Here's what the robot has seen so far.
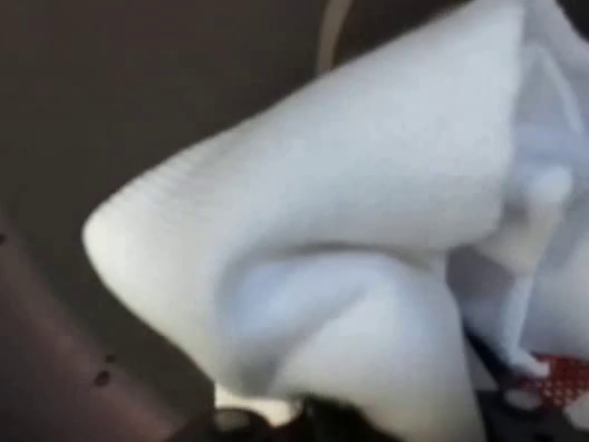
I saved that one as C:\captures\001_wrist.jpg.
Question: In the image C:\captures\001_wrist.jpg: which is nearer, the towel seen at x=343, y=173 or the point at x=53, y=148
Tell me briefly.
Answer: It's the towel seen at x=343, y=173.

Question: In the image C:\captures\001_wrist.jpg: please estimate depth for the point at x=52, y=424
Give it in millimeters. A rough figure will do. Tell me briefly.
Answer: Estimated at 199 millimeters.

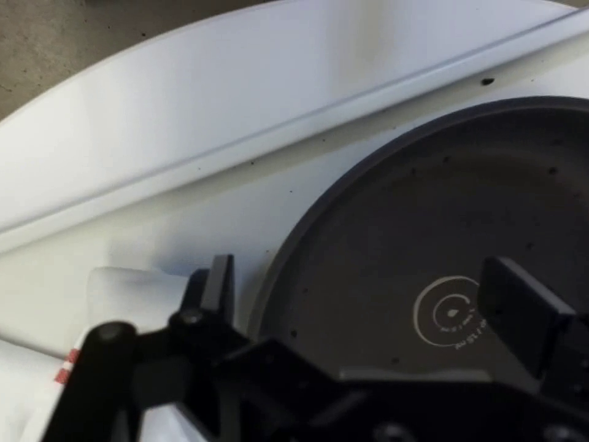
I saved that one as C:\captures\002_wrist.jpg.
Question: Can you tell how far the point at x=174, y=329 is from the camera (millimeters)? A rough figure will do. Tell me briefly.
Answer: I'd say 108 millimeters.

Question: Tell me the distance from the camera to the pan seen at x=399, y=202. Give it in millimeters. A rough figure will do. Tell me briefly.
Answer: Estimated at 304 millimeters.

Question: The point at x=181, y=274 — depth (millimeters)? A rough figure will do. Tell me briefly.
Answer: The depth is 299 millimeters.

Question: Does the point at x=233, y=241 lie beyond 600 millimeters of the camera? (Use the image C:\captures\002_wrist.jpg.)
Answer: no

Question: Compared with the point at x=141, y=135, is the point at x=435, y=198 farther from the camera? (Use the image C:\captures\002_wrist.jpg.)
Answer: yes

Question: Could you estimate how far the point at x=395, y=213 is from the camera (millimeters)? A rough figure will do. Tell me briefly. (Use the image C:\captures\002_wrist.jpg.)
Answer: I'd say 306 millimeters.

